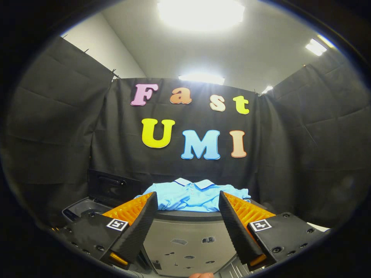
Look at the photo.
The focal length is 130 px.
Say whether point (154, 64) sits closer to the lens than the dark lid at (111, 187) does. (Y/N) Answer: N
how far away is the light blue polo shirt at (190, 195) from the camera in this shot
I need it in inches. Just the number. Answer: 15.0
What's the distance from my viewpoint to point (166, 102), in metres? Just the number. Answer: 1.289
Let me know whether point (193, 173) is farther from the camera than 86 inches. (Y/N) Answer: N
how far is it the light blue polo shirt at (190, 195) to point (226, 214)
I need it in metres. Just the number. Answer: 0.310
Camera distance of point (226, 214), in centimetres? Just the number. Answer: 10.0
